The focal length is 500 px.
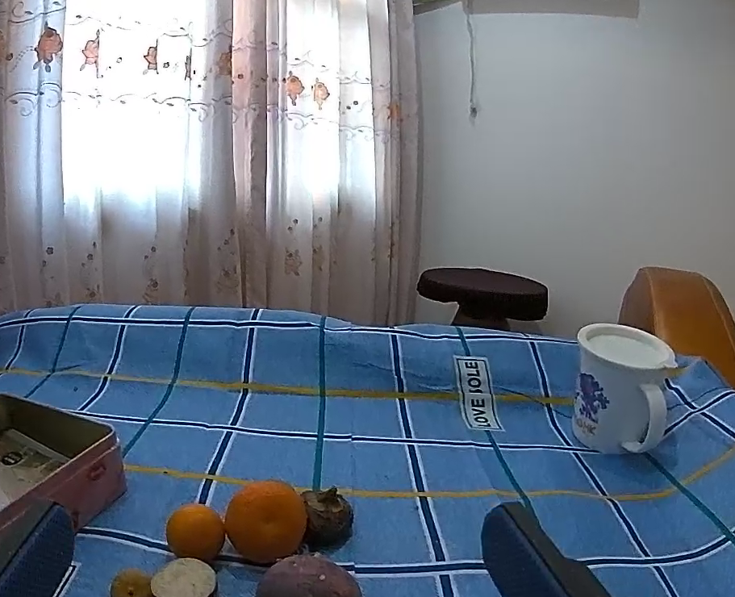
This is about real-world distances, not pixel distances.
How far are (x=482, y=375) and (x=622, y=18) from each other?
2.500m

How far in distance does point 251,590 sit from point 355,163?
2.140m

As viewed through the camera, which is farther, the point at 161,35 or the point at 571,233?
the point at 571,233

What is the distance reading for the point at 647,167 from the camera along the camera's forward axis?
6.994 feet

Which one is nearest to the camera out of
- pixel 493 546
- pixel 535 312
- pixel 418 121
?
pixel 493 546

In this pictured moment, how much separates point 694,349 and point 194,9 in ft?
5.691

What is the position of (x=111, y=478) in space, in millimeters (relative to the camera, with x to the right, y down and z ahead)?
(-169, 119, 284)

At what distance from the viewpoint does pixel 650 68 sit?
6.598ft

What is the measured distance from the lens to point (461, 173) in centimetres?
262.1

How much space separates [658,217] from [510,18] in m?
1.265

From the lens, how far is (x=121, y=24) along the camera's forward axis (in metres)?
1.128

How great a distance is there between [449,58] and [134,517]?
2.775 meters

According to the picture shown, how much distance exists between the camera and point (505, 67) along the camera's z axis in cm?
239.7

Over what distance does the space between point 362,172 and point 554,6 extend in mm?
1448

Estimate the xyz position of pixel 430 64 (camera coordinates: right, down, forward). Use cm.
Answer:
(40.0, -132.7, 258.1)

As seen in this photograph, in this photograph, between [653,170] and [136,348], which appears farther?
[653,170]

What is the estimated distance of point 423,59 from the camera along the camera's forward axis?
8.511 feet

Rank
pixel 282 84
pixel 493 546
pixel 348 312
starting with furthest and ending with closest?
pixel 348 312 → pixel 282 84 → pixel 493 546

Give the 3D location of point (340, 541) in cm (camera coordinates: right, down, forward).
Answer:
(-1.3, 14.9, 27.9)

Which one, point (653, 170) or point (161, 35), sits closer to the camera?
point (161, 35)

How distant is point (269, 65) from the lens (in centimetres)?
161.7

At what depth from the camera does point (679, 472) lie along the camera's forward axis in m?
0.356

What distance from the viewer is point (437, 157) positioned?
2.666 m
